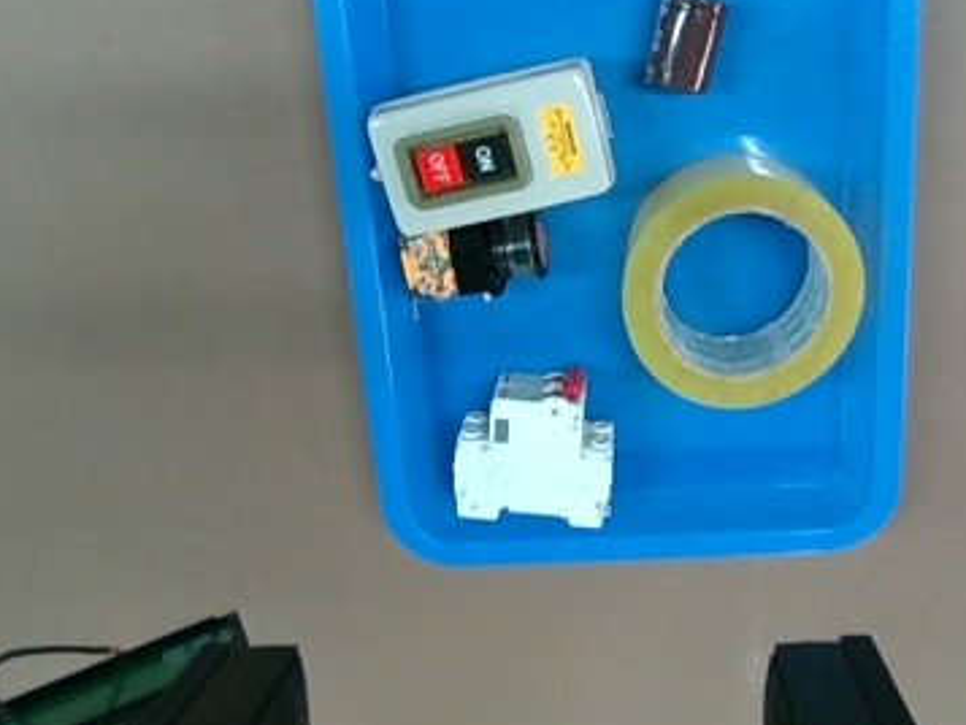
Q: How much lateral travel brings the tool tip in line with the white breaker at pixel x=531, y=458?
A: 26 mm to the left
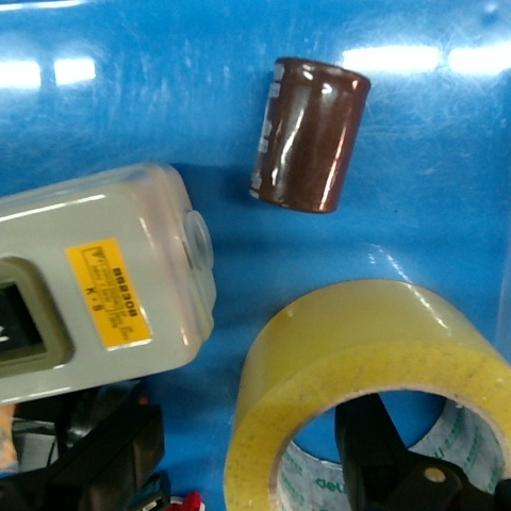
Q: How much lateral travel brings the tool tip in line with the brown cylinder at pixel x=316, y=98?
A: 23 mm to the right
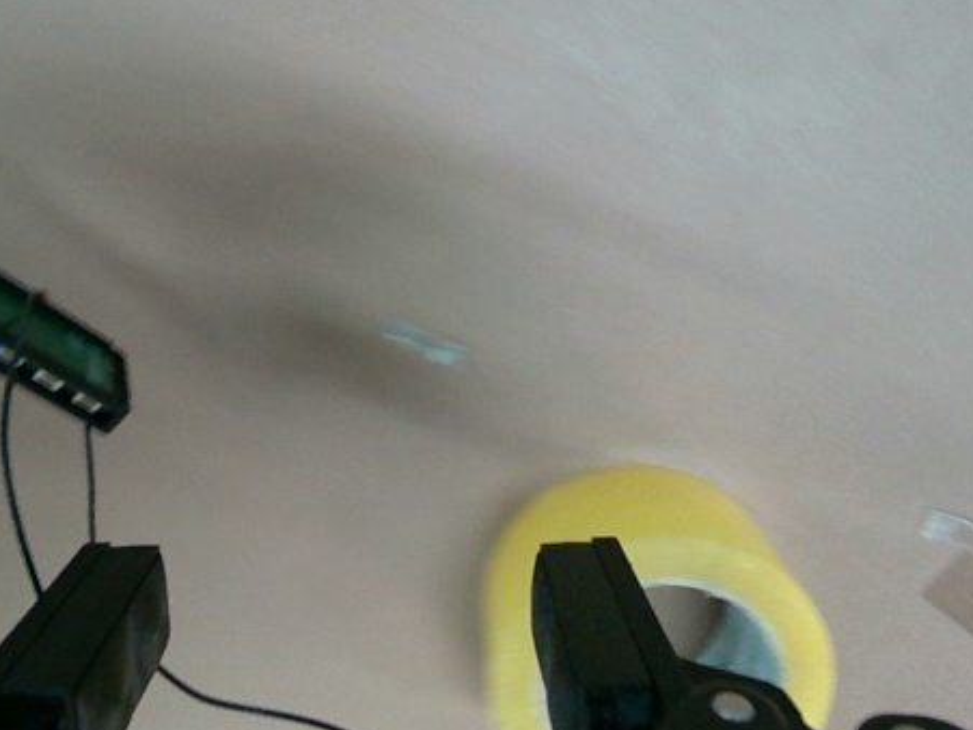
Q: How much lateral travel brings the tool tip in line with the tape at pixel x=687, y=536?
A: 98 mm to the right
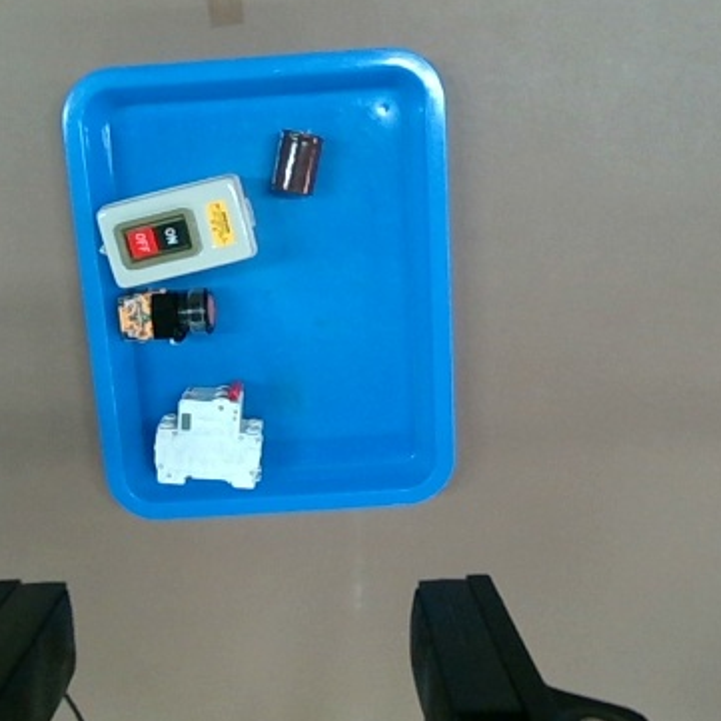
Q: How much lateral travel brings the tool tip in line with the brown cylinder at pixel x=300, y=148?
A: 15 mm to the right
